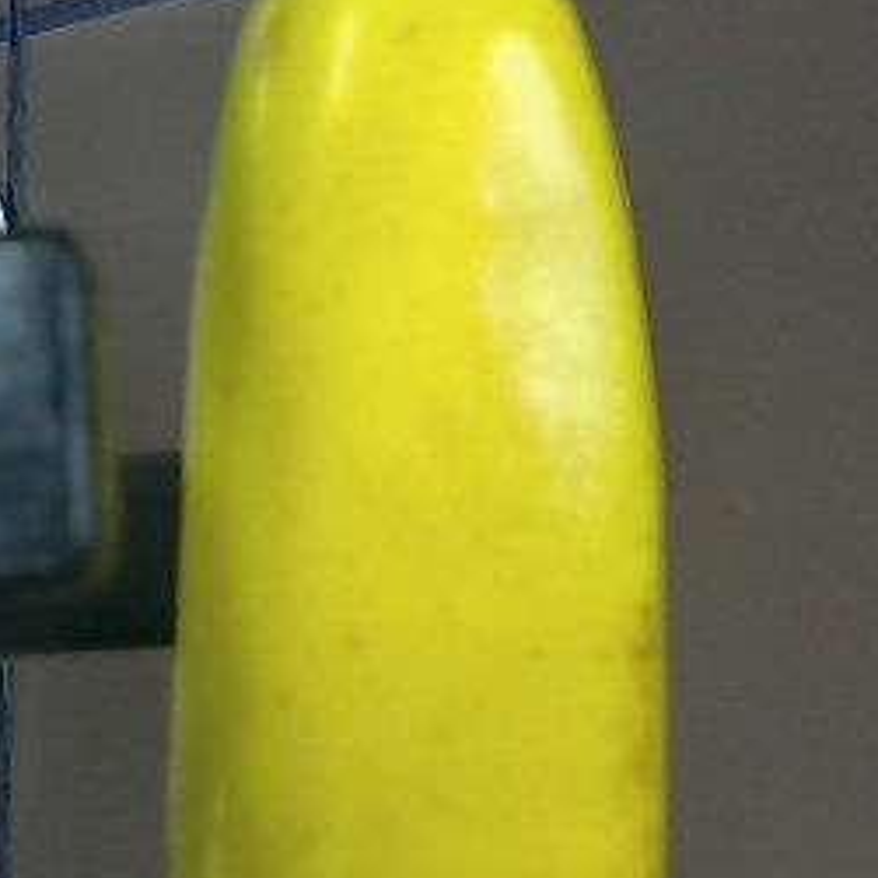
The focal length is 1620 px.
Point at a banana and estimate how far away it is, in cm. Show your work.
Pixel: (418, 729)
Opposite edges: (187, 486), (659, 486)
Size in the image = 659 - 187 = 472 px
Actual size ~ 3.3 cm
Distance = focal length * actual size / size in the image = 1620 * 3.3 / 472 = 11.3 cm
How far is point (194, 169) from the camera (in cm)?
53.8
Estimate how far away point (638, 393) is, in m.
0.113
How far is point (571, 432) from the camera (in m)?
0.108
